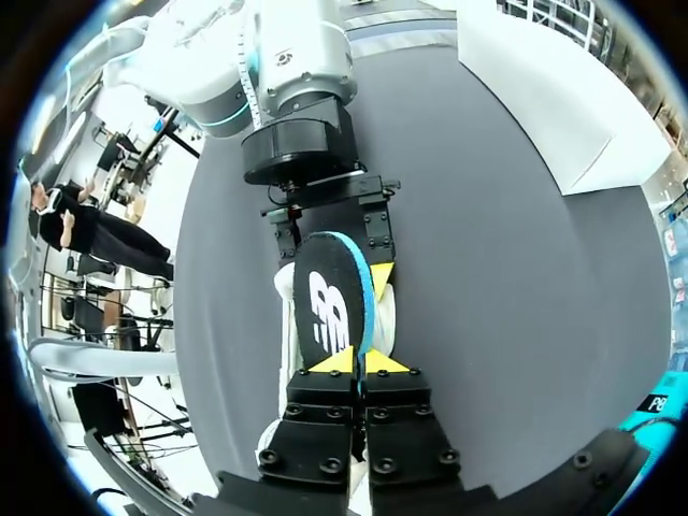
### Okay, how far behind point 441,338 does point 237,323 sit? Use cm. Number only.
6.5

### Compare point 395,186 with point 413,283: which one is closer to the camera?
point 395,186

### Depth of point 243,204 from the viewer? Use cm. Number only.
32.6

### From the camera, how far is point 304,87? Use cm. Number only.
14.1

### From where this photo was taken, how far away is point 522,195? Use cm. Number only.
21.8

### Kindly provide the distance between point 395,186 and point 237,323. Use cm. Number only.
26.8

